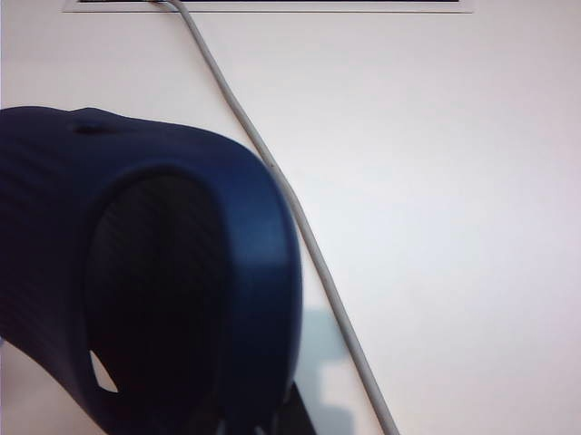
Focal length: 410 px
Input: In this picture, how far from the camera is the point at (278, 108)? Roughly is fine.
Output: Depth: 34 cm.
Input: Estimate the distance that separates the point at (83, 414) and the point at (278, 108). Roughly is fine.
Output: Somewhere around 25 cm.
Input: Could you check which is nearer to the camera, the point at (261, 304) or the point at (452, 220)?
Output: Going with the point at (261, 304).
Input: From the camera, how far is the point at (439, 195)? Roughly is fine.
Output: Approximately 29 cm.
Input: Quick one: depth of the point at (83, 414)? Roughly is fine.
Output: The point at (83, 414) sits about 24 cm away.
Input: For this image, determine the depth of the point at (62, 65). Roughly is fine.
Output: Around 38 cm.
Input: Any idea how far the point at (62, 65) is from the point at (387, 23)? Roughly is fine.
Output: The distance is about 30 cm.
